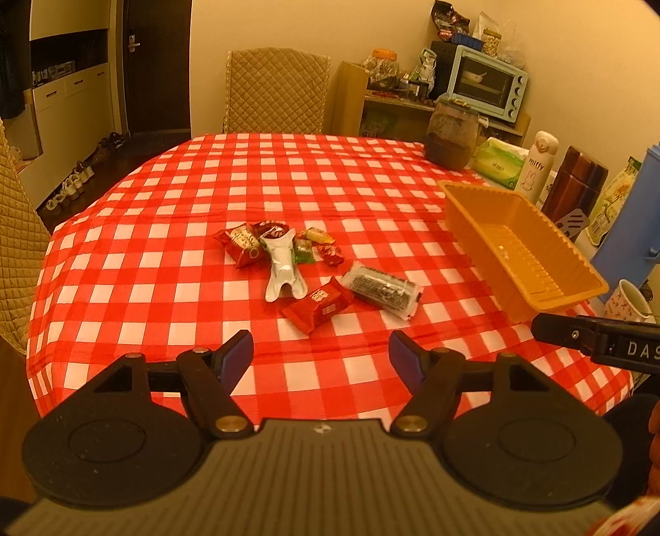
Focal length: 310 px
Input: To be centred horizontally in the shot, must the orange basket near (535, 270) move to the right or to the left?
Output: Left.
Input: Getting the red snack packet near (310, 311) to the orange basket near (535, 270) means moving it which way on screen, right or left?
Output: Right.
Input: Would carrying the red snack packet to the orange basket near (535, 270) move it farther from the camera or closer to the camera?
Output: Farther.
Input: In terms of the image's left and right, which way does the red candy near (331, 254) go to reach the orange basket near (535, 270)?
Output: Right.
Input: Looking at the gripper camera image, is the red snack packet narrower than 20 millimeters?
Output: No.
